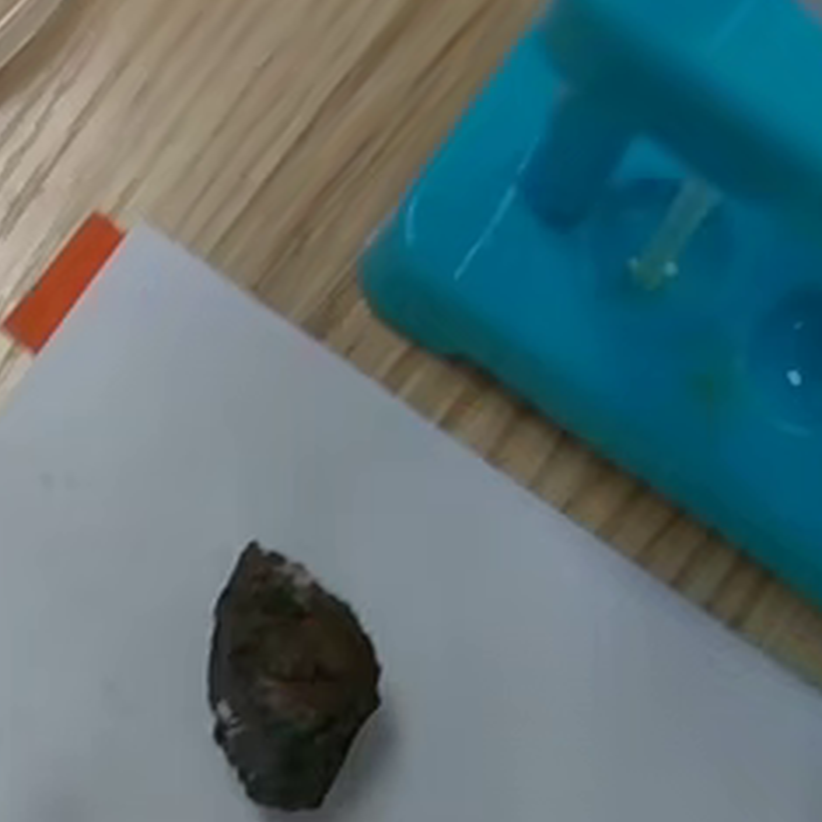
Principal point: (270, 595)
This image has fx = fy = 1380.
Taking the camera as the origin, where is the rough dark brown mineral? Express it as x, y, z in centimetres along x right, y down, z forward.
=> (0.2, 0.6, 14.1)
